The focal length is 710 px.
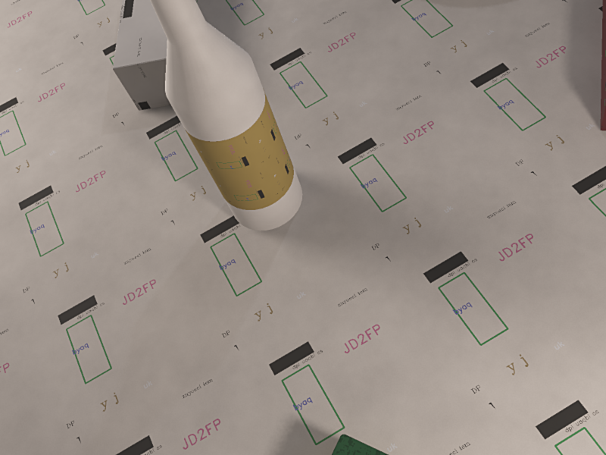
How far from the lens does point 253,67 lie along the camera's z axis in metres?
0.58

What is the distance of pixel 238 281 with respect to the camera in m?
0.70

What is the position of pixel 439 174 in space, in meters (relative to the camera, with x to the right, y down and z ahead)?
(0.136, -0.052, 0.710)

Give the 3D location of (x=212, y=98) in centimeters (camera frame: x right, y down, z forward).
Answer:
(-7.1, -10.0, 55.7)

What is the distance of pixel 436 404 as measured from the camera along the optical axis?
0.60 metres

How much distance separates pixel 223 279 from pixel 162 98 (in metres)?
0.25

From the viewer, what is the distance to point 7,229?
0.79 meters

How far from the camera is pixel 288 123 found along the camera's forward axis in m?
0.79

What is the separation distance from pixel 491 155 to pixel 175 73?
329mm

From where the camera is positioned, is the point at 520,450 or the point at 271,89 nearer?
the point at 520,450

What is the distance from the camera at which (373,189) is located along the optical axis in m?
0.72

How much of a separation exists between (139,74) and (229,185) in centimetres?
22.1

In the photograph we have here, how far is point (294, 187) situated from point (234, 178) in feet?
0.26

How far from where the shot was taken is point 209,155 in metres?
0.62

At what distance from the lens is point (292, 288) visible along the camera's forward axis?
0.68 metres

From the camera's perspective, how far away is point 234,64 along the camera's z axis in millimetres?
557

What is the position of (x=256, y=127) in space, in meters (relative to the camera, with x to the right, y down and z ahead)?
(-0.039, -0.084, 0.601)

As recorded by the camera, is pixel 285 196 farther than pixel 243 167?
Yes

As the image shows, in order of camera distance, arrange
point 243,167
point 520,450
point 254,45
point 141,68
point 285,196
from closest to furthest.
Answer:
point 520,450 → point 243,167 → point 285,196 → point 141,68 → point 254,45

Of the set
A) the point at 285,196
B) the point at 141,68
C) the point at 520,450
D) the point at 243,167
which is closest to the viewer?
the point at 520,450

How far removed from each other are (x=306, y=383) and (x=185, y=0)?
13.16 inches

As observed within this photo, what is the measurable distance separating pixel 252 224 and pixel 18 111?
1.238ft
